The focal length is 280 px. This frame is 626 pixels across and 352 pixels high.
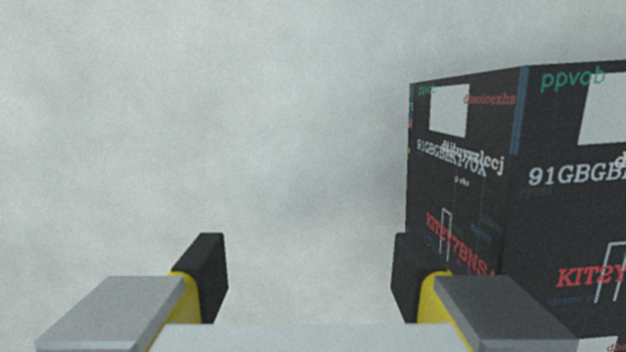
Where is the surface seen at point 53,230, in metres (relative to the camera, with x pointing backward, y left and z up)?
(-0.164, 0.154, -0.032)

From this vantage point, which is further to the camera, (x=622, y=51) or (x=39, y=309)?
(x=39, y=309)

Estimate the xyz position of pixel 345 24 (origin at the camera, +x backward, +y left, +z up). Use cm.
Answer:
(-14.2, -1.7, 7.8)

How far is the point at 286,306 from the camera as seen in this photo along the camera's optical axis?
0.18m

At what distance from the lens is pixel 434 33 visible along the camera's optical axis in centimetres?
14.5

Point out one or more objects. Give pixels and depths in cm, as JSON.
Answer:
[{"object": "box", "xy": [528, 186], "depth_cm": 8.2}]

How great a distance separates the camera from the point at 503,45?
14.8cm

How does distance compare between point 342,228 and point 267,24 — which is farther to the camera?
point 342,228

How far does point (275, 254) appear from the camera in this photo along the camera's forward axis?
0.17 meters

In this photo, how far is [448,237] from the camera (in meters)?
0.12

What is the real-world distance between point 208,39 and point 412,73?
10.8 cm

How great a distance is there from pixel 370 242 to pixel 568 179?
0.11 m

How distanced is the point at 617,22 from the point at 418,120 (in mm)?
121

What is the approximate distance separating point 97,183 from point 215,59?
0.322 feet

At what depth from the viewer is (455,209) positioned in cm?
11.3

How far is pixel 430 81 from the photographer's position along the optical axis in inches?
4.95

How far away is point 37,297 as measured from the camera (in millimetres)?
175

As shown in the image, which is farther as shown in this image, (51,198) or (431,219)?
(51,198)
